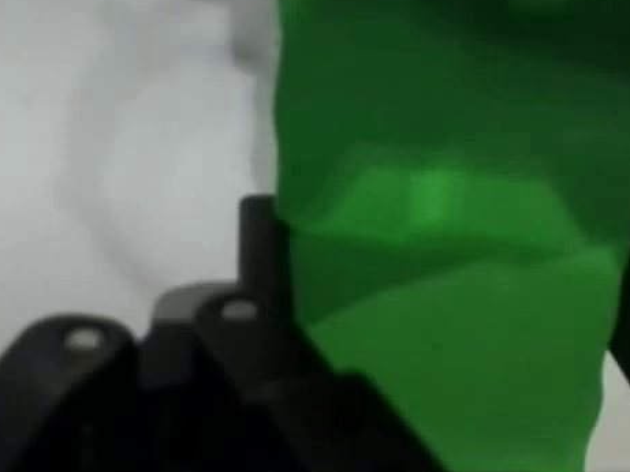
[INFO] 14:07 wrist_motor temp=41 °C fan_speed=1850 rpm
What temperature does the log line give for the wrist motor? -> 41 °C
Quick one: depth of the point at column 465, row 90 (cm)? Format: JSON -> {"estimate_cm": 14.2}
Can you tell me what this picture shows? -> A blurry close-up shows a large, creased-looking green object beside black mechanical parts, with a pale whitish surface behind them.
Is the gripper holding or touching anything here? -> A green object with folds or creases appears to be right up against the gripper, but it's too blurry to tell whether it is firmly held.
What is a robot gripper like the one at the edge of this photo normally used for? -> Grasping and moving things
